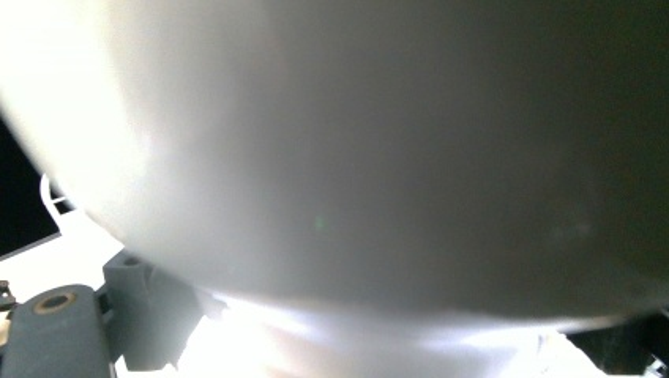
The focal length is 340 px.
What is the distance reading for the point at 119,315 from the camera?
0.232ft

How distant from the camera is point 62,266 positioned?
1.649 ft

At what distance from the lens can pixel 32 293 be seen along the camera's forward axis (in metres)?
0.46

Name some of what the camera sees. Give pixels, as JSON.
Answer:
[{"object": "tumbler", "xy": [355, 142]}]

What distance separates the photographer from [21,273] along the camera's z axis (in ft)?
1.61
